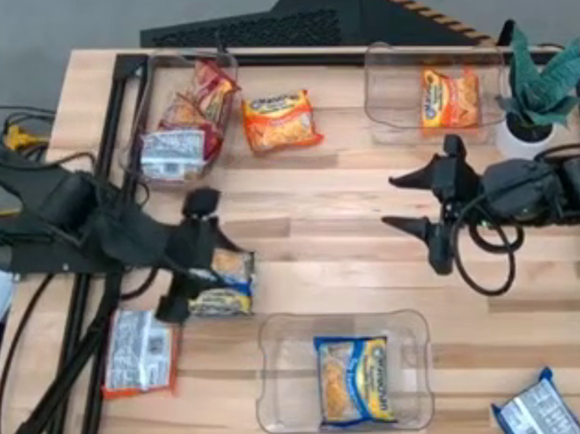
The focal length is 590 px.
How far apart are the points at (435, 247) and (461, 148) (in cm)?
14.5
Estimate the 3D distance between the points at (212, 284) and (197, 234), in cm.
10.6
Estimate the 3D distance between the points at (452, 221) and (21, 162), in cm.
53.2
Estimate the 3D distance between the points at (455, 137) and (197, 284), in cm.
39.6
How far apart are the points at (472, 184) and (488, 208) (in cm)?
3.5
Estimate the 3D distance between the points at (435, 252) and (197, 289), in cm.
32.0
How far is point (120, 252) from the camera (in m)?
0.658
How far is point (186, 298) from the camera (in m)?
0.761
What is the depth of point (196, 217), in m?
0.746
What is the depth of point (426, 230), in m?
0.730
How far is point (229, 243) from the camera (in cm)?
83.5
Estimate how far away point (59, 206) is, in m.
0.683
